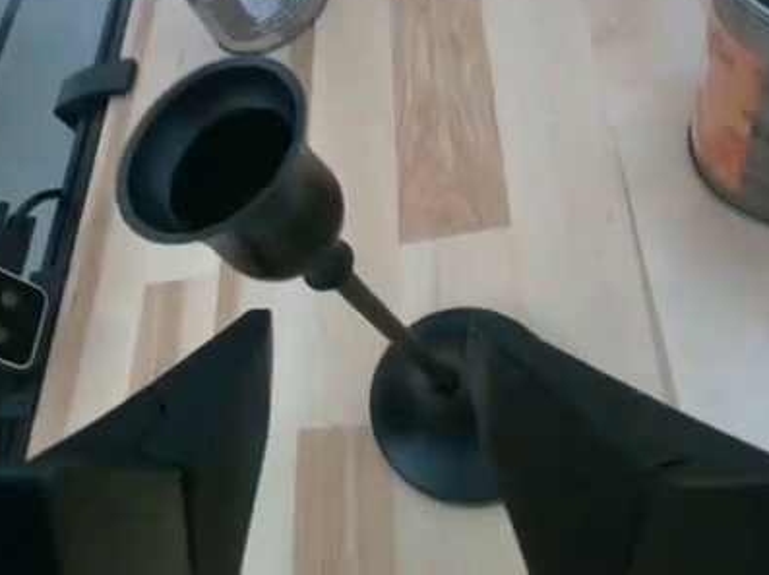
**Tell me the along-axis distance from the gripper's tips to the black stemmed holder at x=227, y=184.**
Around 0.006 metres.

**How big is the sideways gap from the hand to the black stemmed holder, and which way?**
Left 0.025 metres.

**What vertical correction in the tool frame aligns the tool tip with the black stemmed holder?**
Up 0.025 metres.

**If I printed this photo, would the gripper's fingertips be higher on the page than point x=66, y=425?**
Yes.

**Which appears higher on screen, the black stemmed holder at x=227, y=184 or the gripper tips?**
The black stemmed holder at x=227, y=184.

